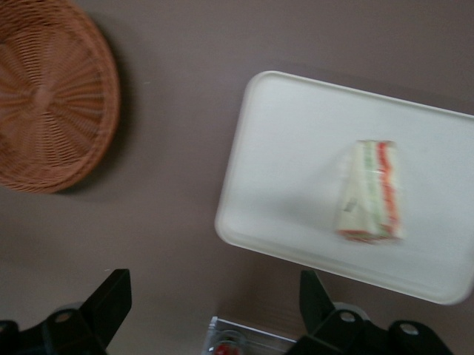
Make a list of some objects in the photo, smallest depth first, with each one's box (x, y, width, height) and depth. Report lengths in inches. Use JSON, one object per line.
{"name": "wrapped sandwich", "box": [337, 141, 67, 102], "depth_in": 13.6}
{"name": "white plastic tray", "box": [216, 72, 258, 232], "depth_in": 16.4}
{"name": "brown wicker basket", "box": [0, 0, 119, 192], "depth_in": 17.7}
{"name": "clear plastic container", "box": [201, 317, 95, 38], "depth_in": 18.4}

